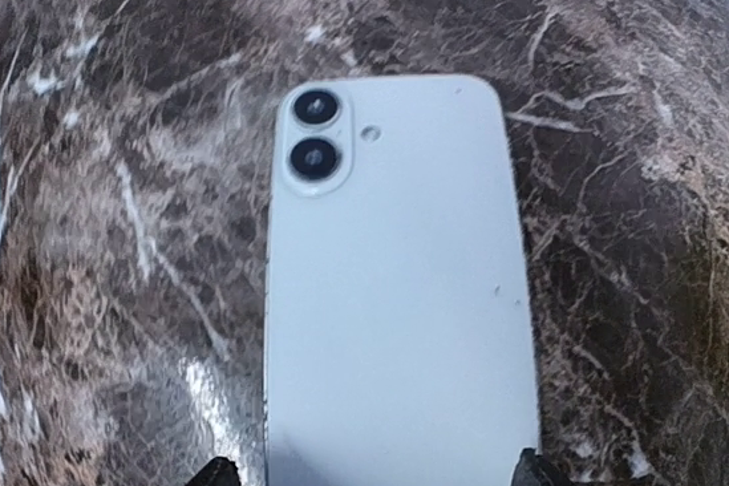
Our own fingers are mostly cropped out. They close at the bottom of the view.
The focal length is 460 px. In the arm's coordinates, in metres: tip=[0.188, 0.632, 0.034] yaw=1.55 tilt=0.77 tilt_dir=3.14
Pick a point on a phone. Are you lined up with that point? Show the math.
Phone: at (403, 369)
Spot straight below the gripper: (379, 475)
Error right in the picture ~ 0.006 m
Error up in the picture ~ 0.027 m
Picture right, in the arm's axes = (cos(yaw), sin(yaw)) = (cos(1.55), sin(1.55)) = (0.021, 1.000)
Picture up, in the arm's axes = (-sin(yaw), cos(yaw)) = (-1.000, 0.021)
Move = error right * picture right + error up * picture up = 0.006 * (0.021, 1.000) + 0.027 * (-1.000, 0.021) = (-0.027, 0.007) m
Target = tip + move = (0.188, 0.632) + (-0.027, 0.007) = (0.161, 0.639) m
Length of the move = sqrt((-0.027)**2 + 0.007**2) = 0.028 m
Lined up (within 0.02 m)? 0.028 >= 0.02, so no
